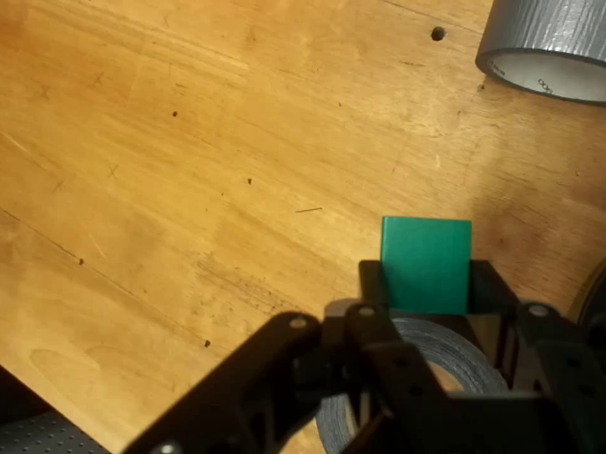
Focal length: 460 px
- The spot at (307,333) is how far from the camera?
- 11.5 centimeters
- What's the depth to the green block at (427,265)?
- 16.2 centimeters
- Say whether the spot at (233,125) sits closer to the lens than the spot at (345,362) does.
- No
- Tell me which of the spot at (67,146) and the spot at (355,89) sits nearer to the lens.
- The spot at (355,89)
